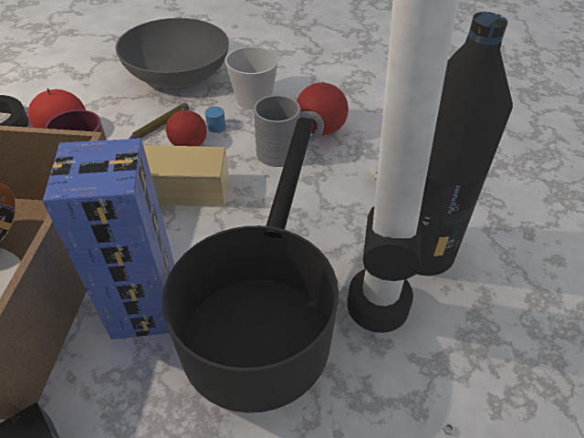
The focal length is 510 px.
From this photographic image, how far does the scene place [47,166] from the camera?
666 millimetres

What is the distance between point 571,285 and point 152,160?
1.849 ft

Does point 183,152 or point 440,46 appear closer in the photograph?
point 440,46

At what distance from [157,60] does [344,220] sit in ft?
1.666

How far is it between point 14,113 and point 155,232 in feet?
1.522

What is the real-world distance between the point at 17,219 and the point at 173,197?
201 millimetres

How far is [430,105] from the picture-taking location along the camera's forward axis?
0.373 metres

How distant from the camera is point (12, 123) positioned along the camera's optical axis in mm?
795

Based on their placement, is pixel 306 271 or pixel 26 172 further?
pixel 26 172

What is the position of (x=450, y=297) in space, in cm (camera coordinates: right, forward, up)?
(19.2, 60.9, -9.5)

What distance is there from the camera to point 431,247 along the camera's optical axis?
1.939ft

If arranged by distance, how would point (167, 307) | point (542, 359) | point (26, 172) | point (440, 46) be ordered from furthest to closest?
1. point (26, 172)
2. point (542, 359)
3. point (167, 307)
4. point (440, 46)

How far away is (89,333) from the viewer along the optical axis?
1.892 feet

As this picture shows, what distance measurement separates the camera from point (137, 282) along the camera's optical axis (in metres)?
0.503

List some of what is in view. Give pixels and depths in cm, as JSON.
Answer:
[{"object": "pot", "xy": [255, 306], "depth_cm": 59.6}, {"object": "block", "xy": [189, 174], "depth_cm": 67.3}, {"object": "box", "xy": [112, 231], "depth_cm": 44.8}, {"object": "mug", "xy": [278, 131], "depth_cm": 72.1}]

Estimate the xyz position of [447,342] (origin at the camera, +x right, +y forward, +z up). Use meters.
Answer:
(0.176, 0.567, -0.140)

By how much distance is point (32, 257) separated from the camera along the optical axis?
49.6cm

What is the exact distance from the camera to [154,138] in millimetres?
813
